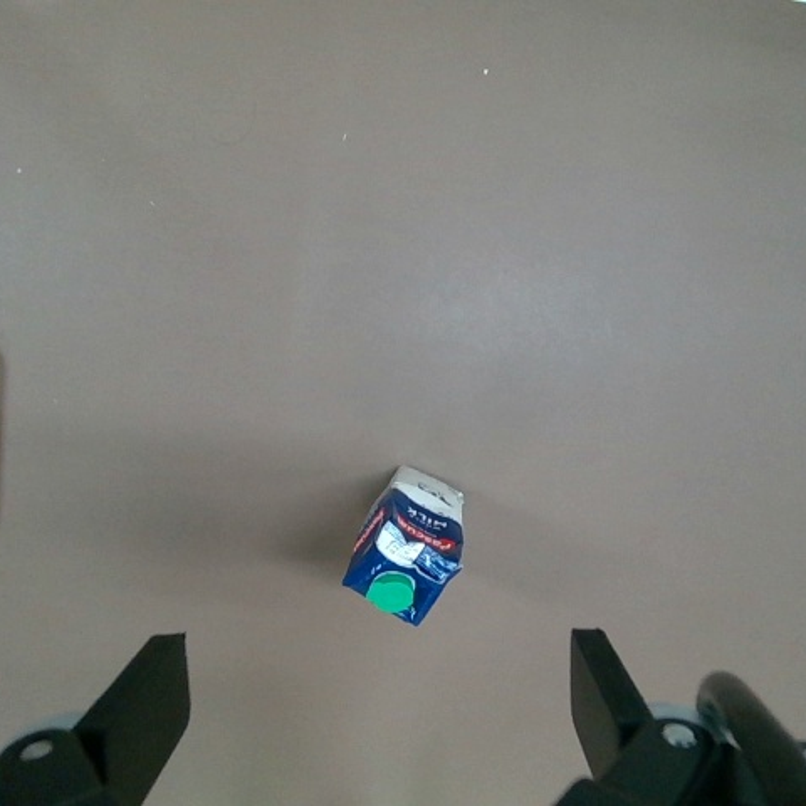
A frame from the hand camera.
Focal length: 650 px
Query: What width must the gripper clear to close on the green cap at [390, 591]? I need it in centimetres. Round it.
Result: Close to 3 centimetres.
